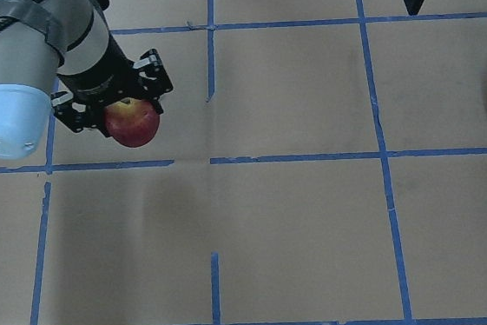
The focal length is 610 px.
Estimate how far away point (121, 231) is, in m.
0.85
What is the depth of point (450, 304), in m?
0.78
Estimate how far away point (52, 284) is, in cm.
82.4
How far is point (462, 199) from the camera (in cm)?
83.9
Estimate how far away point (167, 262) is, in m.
0.83
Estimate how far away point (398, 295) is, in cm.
79.2
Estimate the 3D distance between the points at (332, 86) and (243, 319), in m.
0.38
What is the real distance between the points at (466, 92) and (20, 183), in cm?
67.5
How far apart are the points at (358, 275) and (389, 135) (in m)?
0.22
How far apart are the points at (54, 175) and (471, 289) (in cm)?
59.6
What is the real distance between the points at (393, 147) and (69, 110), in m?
0.46
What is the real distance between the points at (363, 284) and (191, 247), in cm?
23.4
